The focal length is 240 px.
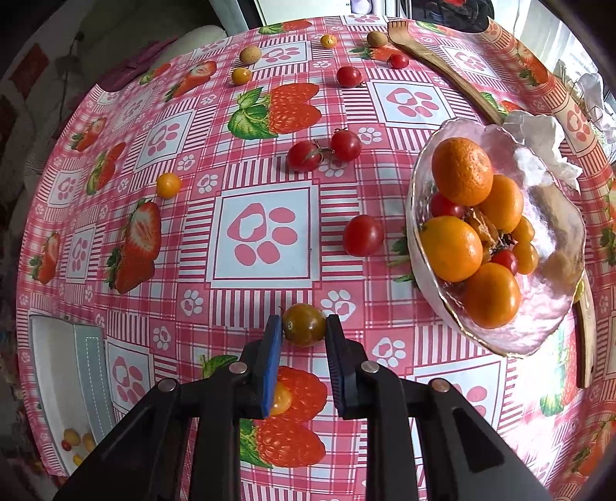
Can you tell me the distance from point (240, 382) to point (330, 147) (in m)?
0.146

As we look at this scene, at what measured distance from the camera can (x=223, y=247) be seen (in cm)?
15.5

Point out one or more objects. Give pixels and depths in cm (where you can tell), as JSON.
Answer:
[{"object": "dark greenish tomato", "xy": [304, 324], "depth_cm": 11.1}, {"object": "checked tablecloth", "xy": [266, 230], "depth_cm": 15.3}, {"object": "small yellow tomato", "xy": [279, 398]}]

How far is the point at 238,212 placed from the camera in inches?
6.29

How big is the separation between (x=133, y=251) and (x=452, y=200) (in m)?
0.239

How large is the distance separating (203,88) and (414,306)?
12.42 inches

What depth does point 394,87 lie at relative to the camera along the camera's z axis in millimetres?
166

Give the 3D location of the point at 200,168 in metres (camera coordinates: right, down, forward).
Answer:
(-0.087, -0.081, 0.178)

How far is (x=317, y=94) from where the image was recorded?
17.6cm

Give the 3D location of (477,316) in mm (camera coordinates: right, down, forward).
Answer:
(91, 28, 97)

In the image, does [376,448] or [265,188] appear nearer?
[376,448]

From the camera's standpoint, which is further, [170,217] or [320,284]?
[170,217]

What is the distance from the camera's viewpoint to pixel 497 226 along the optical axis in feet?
0.340

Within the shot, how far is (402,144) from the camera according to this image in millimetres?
151

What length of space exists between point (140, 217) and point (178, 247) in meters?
0.063

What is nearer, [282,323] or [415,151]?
[282,323]

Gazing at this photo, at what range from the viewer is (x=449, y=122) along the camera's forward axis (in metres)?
0.092

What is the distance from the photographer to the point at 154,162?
0.192 metres
